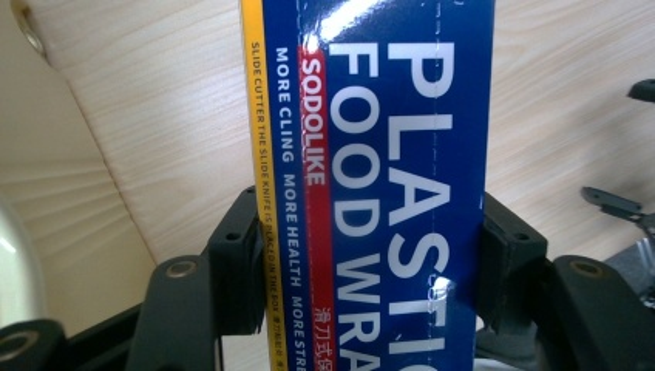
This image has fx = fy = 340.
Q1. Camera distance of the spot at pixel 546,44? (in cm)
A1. Approximately 30.9cm.

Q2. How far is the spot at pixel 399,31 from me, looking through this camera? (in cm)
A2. Maybe 6.9cm.

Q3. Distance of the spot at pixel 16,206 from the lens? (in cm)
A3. It's 13.8cm away.

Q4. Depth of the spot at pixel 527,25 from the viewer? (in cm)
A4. Looks like 30.3cm.

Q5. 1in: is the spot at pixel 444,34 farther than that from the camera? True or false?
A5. True

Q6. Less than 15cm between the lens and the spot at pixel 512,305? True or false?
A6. True

